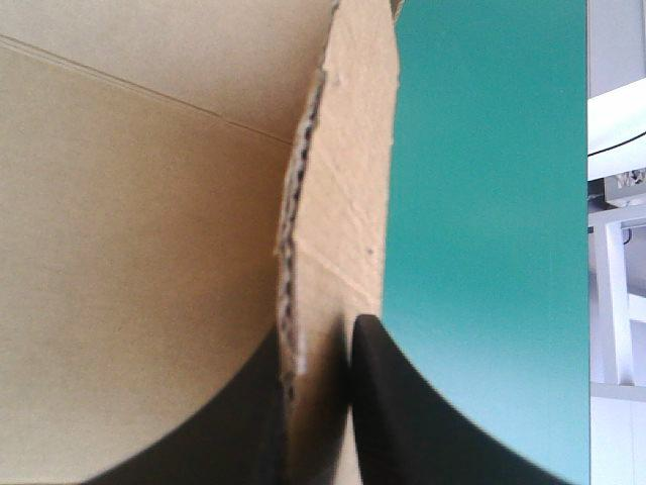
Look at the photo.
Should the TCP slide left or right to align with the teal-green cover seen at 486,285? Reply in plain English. The teal-green cover seen at 486,285 lies to the gripper's right.
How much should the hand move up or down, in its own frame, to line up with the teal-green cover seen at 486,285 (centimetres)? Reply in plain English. The up/down offset of the teal-green cover seen at 486,285 from the tool axis, in the tool frame, is 10.0 centimetres down.
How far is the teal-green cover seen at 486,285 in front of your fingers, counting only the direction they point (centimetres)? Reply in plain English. The teal-green cover seen at 486,285 lies ahead of the gripper tips, along the gripper axis, by 21.9 centimetres.
